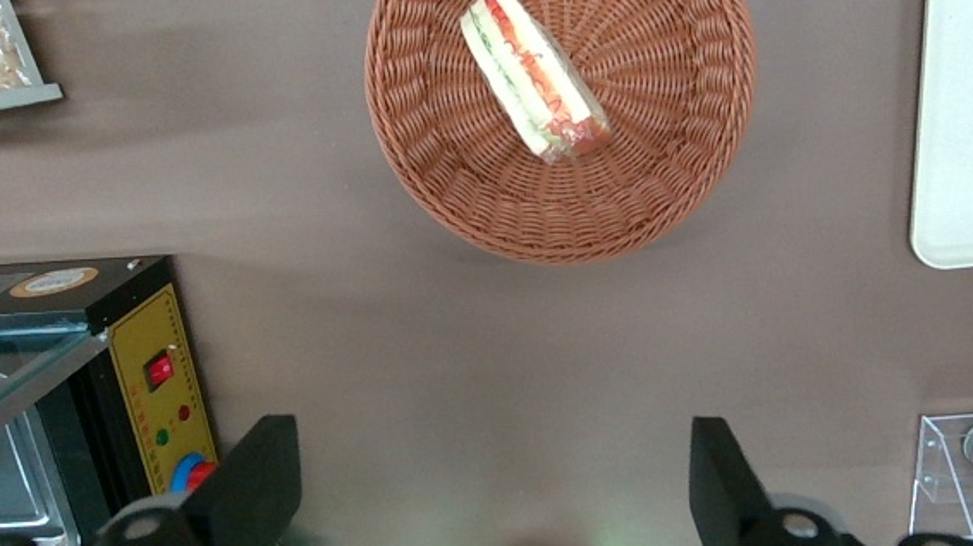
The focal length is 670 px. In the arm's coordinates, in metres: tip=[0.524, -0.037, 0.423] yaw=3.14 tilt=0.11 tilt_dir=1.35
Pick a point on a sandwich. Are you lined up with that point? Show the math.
Sandwich: at (533, 78)
Going straight down, the gripper lands at: (543, 142)
Offset right in the image ≈ -0.003 m
Offset up in the image ≈ 0.062 m
Image right, in the arm's axes = (cos(yaw), sin(yaw)) = (cos(3.14), sin(3.14)) = (-1.000, 0.002)
Image up, in the arm's axes = (-sin(yaw), cos(yaw)) = (-0.002, -1.000)
Move = offset right × image right + offset up × image up = -0.003 × (-1.000, 0.002) + 0.062 × (-0.002, -1.000) = (0.003, -0.062) m
Target = tip + move = (0.524, -0.037) + (0.003, -0.062) = (0.527, -0.099) m
Distance to move = √(0.003² + (-0.062)²) = 0.062 m
Lined up (within 0.02 m)? 0.062 ≥ 0.02, so no
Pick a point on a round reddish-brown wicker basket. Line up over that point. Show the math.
Round reddish-brown wicker basket: at (674, 169)
Going straight down, the gripper lands at: (543, 142)
Offset right in the image ≈ 0.108 m
Offset up in the image ≈ -0.019 m
Image right, in the arm's axes = (cos(yaw), sin(yaw)) = (cos(3.14), sin(3.14)) = (-1.000, 0.002)
Image up, in the arm's axes = (-sin(yaw), cos(yaw)) = (-0.002, -1.000)
Move = offset right × image right + offset up × image up = 0.108 × (-1.000, 0.002) + (-0.019) × (-0.002, -1.000) = (-0.108, 0.019) m
Target = tip + move = (0.524, -0.037) + (-0.108, 0.019) = (0.416, -0.018) m
Distance to move = √((-0.108)² + 0.019²) = 0.110 m
Lined up to begin with (within 0.02 m)? 0.110 ≥ 0.02, so no
